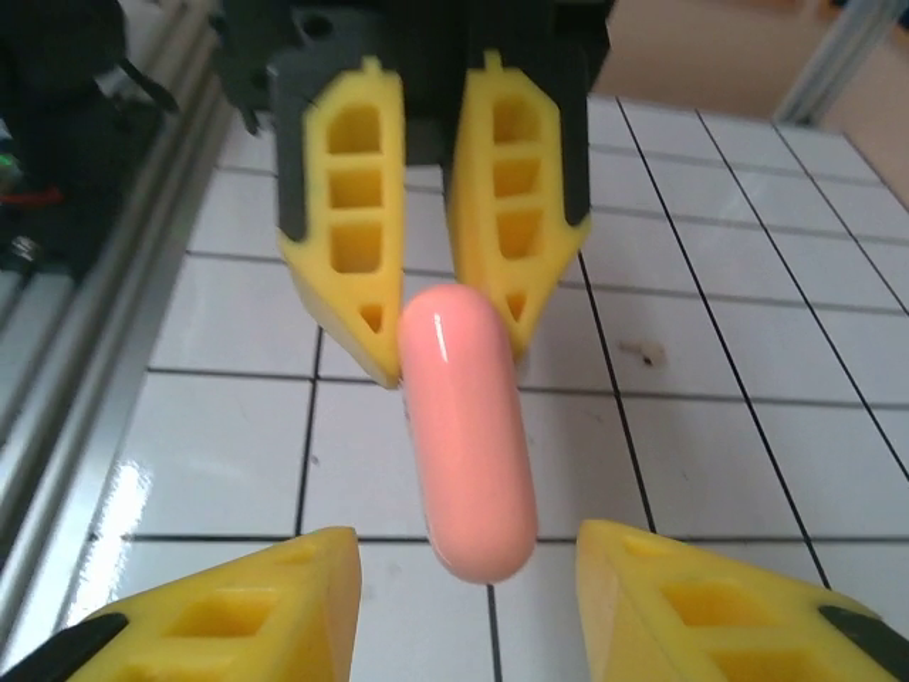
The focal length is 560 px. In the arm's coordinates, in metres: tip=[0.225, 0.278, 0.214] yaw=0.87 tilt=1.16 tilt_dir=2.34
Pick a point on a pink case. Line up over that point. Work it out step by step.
Pink case: pixel (466, 426)
Going straight down, the gripper lands at: (458, 566)
Offset right in the picture ~ -0.001 m
Offset up in the picture ~ 0.020 m
Picture right, in the arm's axes = (cos(yaw), sin(yaw)) = (cos(0.87), sin(0.87)) = (0.645, 0.764)
Picture up, in the arm's axes = (-sin(yaw), cos(yaw)) = (-0.764, 0.645)
Move = offset right * picture right + offset up * picture up = -0.001 * (0.645, 0.764) + 0.020 * (-0.764, 0.645) = (-0.016, 0.012) m
Target = tip + move = (0.225, 0.278) + (-0.016, 0.012) = (0.209, 0.290) m
Length of the move = sqrt((-0.016)**2 + 0.012**2) = 0.02000 m
Lined up before the move (within 0.02 m)? 0.02000 >= 0.02, so no
